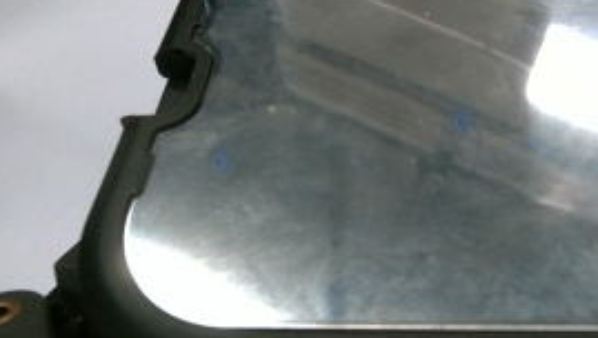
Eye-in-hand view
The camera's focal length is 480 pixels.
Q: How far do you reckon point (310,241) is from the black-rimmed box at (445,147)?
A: About 27 millimeters.
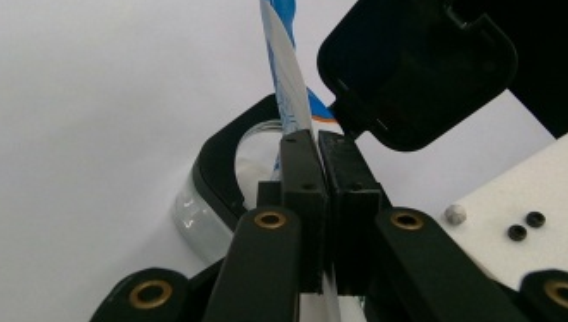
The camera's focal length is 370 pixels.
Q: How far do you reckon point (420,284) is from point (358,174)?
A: About 35 millimeters.
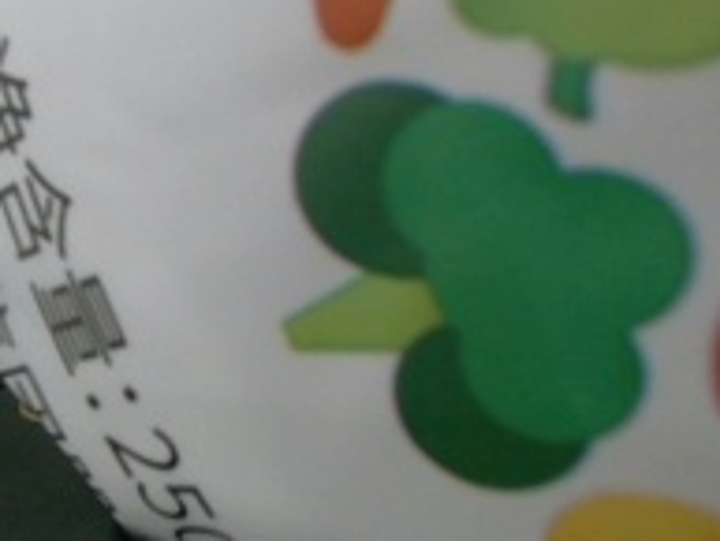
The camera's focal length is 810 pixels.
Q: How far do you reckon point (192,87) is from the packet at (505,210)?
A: About 23 millimeters.
